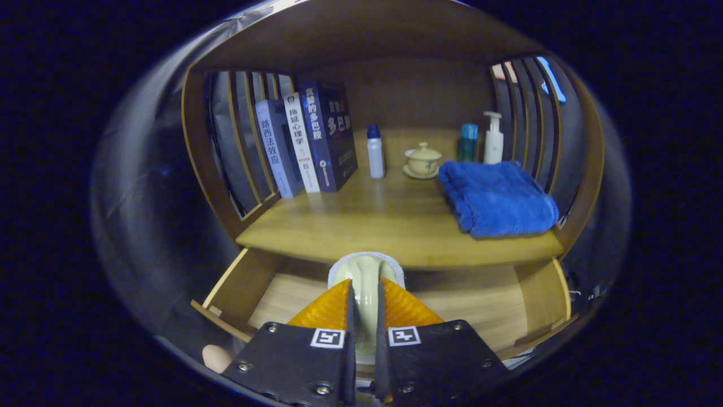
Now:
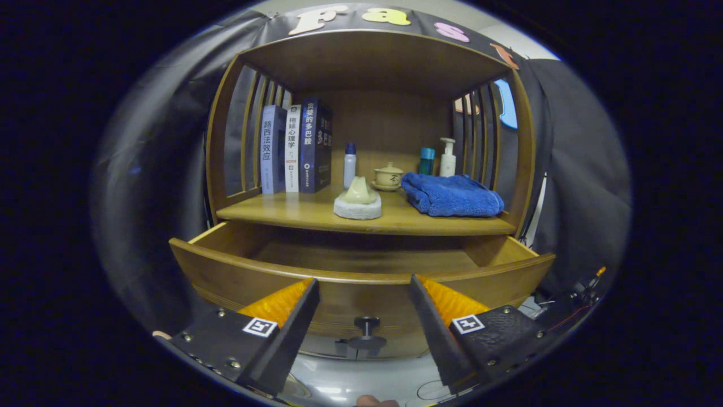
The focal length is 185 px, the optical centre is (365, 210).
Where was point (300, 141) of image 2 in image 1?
[308, 136]
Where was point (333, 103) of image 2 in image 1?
[343, 76]
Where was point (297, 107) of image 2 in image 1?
[294, 96]
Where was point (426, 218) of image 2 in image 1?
[467, 241]
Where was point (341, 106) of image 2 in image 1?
[353, 79]
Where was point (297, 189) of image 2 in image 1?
[319, 189]
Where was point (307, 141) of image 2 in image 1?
[316, 135]
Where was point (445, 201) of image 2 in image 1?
[492, 223]
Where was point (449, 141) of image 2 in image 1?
[494, 116]
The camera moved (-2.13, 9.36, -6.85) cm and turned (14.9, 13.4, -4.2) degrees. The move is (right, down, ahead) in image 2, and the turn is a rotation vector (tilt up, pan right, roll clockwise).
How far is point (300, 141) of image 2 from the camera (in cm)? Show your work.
In image 1: (308, 136)
Lens distortion: too large to triangulate
Depth ≈ 39.2 cm
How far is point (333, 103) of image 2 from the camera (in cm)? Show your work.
In image 1: (343, 76)
Lens distortion: too large to triangulate
Depth ≈ 49.2 cm
